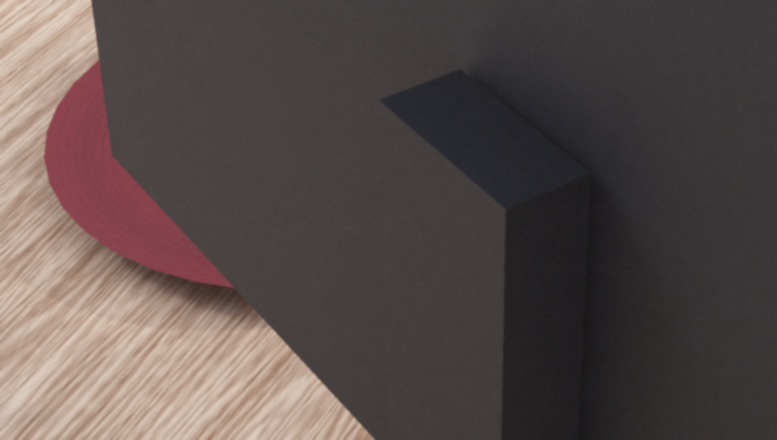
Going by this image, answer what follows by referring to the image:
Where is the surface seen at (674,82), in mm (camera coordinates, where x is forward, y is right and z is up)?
(421, 62, 30)

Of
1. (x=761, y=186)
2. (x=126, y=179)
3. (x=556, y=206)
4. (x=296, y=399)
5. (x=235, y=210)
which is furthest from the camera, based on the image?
(x=126, y=179)

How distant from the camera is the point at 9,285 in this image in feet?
2.874

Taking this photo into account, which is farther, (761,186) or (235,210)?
(235,210)

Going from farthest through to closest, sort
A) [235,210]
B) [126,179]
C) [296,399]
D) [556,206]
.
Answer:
1. [126,179]
2. [296,399]
3. [235,210]
4. [556,206]

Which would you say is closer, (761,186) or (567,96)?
(761,186)

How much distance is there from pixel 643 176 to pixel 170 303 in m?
0.449

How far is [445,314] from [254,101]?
15.5cm

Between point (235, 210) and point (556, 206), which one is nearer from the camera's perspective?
point (556, 206)

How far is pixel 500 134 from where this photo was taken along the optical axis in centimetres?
47.5

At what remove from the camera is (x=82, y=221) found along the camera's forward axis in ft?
2.912

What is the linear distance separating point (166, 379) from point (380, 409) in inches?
8.57

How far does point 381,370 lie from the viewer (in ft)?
2.017

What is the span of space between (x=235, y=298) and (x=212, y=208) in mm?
175

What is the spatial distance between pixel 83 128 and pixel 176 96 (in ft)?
0.901

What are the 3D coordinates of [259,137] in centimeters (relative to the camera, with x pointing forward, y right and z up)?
(63.3, -4.2, 2.7)

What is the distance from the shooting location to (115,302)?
86.5 cm

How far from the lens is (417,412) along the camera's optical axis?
535 millimetres

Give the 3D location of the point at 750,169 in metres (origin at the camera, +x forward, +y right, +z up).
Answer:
(0.408, 0.076, 0.011)

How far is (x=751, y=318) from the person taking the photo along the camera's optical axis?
1.403 ft

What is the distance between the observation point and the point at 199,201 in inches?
27.70

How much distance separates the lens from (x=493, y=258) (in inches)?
18.29

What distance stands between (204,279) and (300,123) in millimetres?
263
